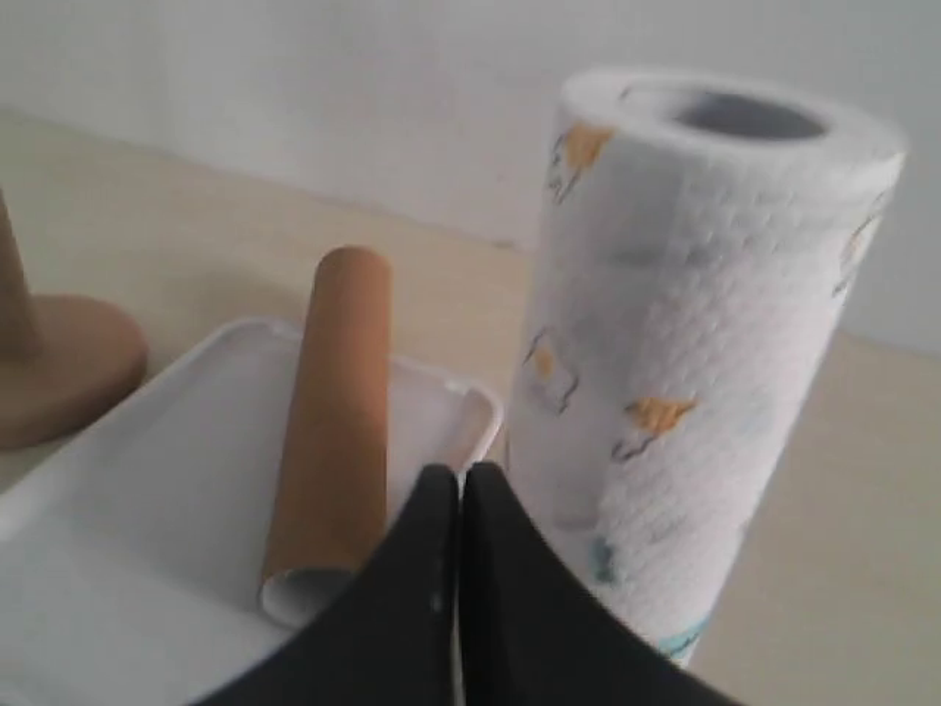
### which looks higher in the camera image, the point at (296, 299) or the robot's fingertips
The point at (296, 299).

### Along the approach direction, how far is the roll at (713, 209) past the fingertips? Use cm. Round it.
5 centimeters.

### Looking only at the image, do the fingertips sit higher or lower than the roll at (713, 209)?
Lower.

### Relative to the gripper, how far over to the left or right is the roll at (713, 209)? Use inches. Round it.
2 inches right.

